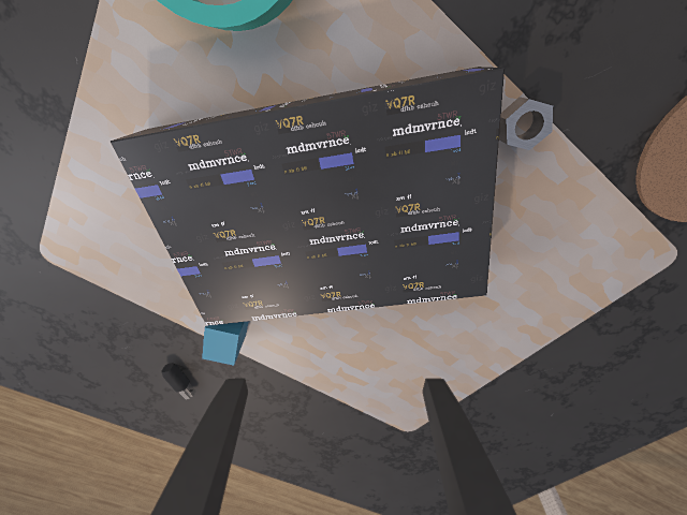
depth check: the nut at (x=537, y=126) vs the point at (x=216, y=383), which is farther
The point at (x=216, y=383).
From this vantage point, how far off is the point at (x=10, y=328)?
Approximately 0.315 m.
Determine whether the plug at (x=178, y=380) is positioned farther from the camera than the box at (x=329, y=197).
Yes.
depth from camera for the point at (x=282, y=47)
Approximately 0.185 m.
